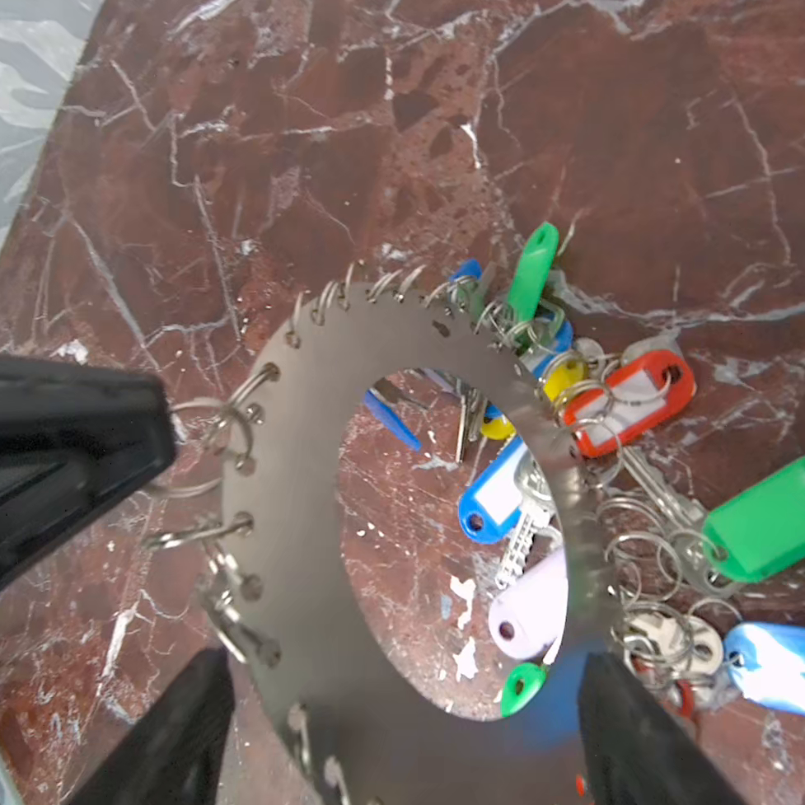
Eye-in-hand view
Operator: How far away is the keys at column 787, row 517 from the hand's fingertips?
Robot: 13.7 cm
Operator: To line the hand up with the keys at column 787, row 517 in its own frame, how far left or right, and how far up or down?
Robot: right: 11.8 cm, down: 2.7 cm
